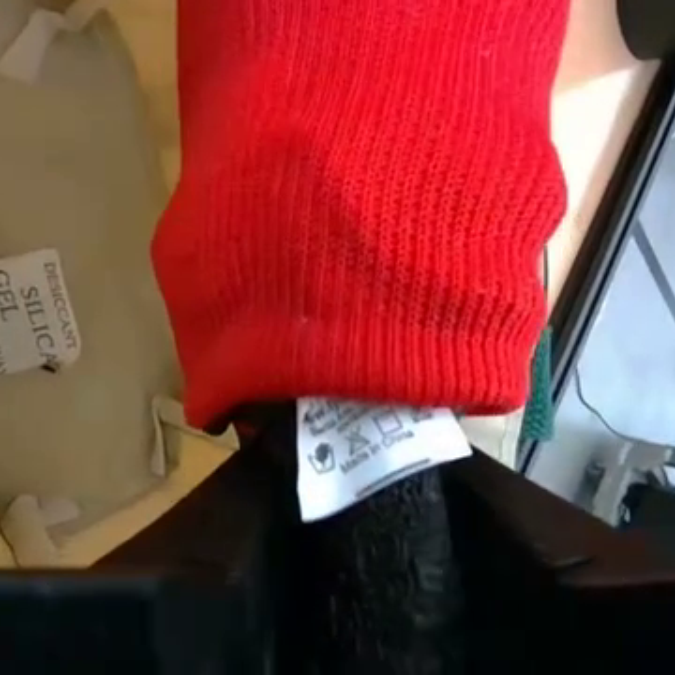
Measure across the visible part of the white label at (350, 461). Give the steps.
True size: about 1.9 cm
Endpoints: (297, 461), (443, 461)
Size in the image = 443 - 297 = 146 px
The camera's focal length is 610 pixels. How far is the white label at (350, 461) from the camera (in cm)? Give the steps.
Depth = focal length * true size / size in the image = 610 * 1.9 / 146 = 7.9 cm
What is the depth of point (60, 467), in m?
0.208
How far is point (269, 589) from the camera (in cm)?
7.5
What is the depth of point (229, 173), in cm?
8.8
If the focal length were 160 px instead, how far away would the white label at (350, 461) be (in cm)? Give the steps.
Depth = focal length * true size / size in the image = 160 * 1.9 / 146 = 2.1 cm
